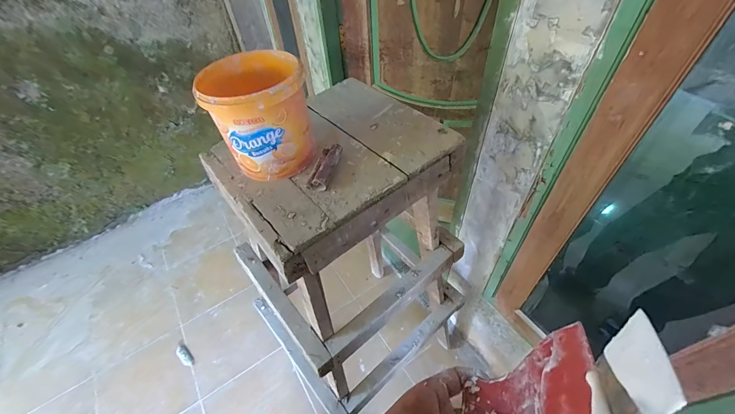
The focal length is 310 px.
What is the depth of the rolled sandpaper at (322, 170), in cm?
53.9
